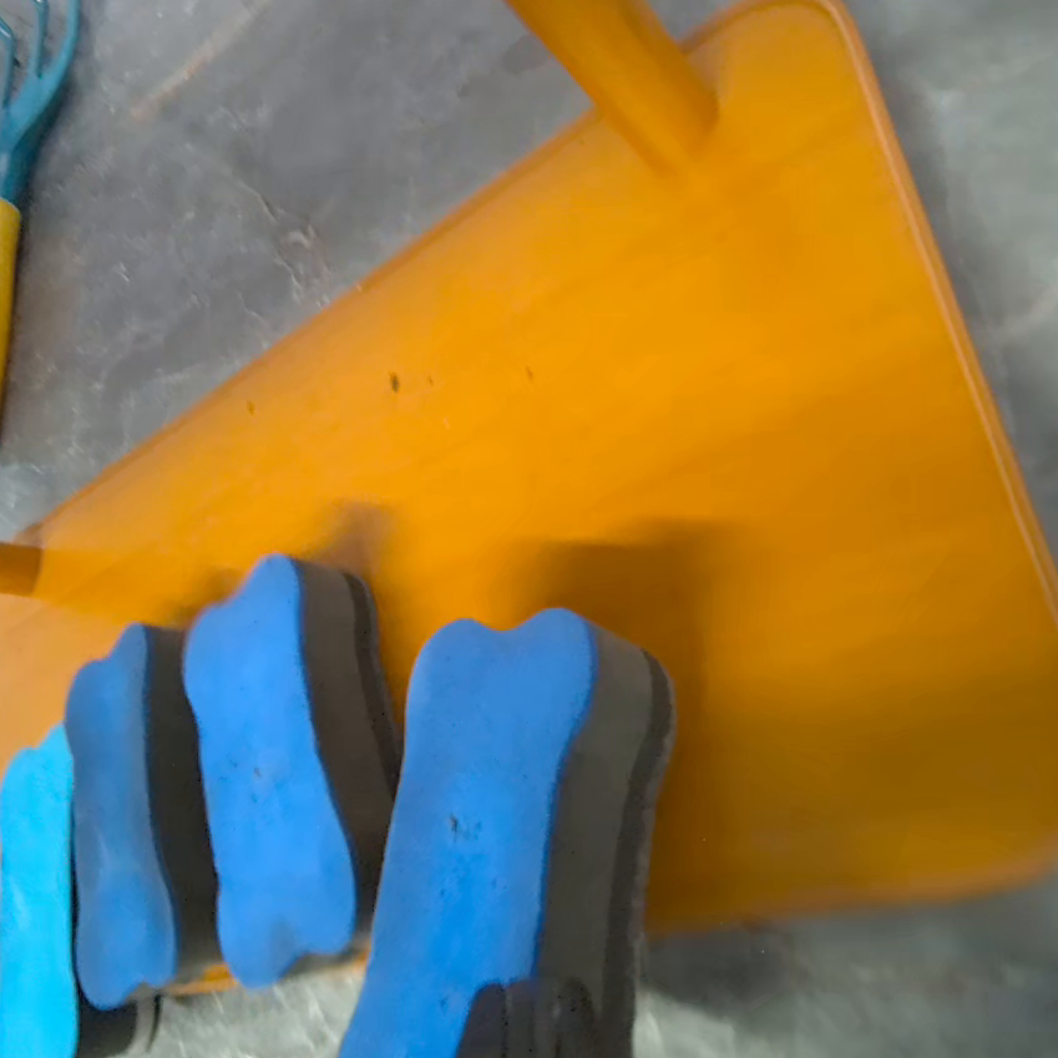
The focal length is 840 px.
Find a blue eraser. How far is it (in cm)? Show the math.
Location: (282, 648)
Endpoints: (268, 559), (322, 956)
Size in pixels = √((322 − 268)² + (956 − 559)²) = 401 px
Real size ≈ 6.9 cm
Distance from the camera = focal length × real size / size in pixels = 840 × 6.9 / 401 = 14.5 cm
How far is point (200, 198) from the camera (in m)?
0.266
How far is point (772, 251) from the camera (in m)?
0.139
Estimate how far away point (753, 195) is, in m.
0.143
